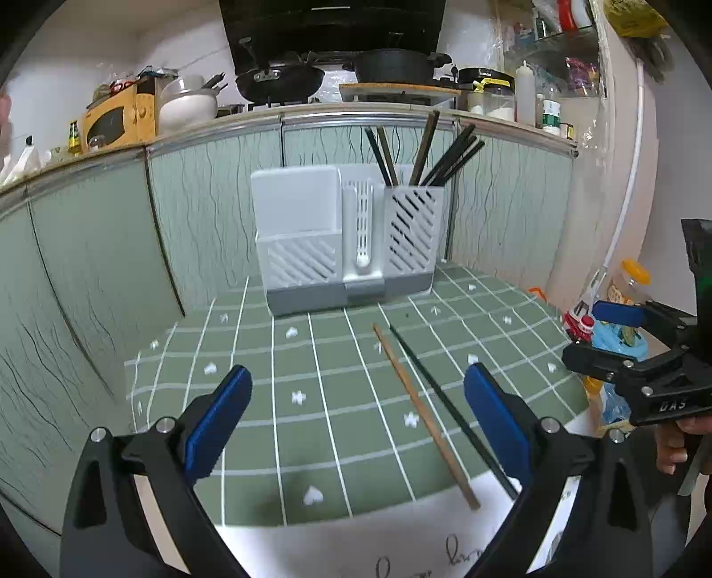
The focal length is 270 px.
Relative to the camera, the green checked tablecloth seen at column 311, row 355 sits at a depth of 29.5cm.
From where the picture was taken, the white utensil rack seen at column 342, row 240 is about 33.2cm away.
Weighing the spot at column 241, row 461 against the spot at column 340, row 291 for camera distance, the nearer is the spot at column 241, row 461.
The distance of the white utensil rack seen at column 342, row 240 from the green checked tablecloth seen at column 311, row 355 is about 14.4cm.
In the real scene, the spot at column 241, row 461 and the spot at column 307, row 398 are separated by 8.9cm, point to point.
